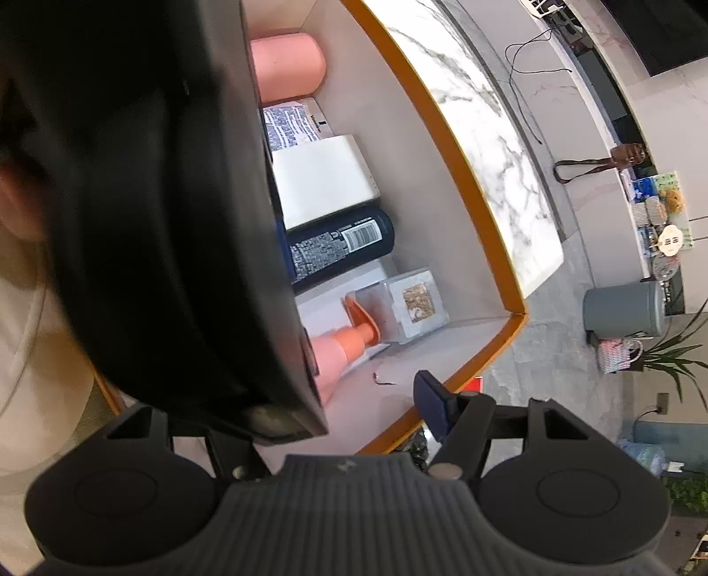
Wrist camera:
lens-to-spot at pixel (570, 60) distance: 1033 mm
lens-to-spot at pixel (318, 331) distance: 252 mm
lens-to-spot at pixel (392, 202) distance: 257 mm
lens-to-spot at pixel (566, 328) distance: 1172 mm
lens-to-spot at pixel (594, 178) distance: 1142 mm
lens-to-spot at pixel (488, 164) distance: 378 mm
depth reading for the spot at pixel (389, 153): 234 mm
